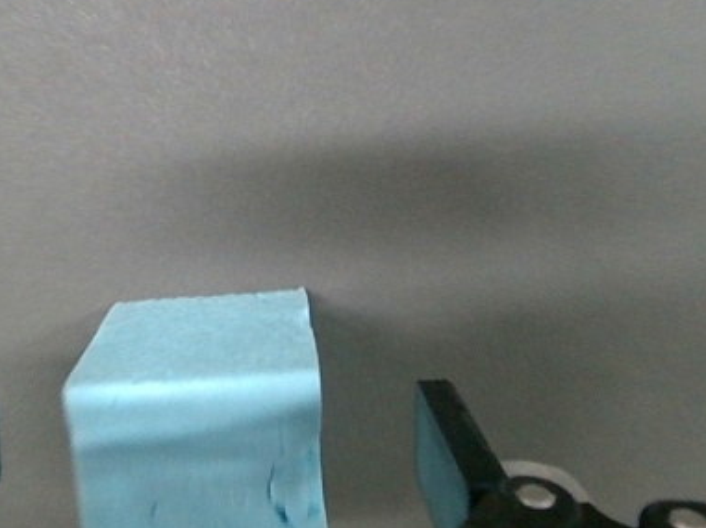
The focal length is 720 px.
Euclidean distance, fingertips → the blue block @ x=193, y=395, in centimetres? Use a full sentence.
From the end effector fingertips to the blue block @ x=193, y=395 it is 1.6 centimetres.
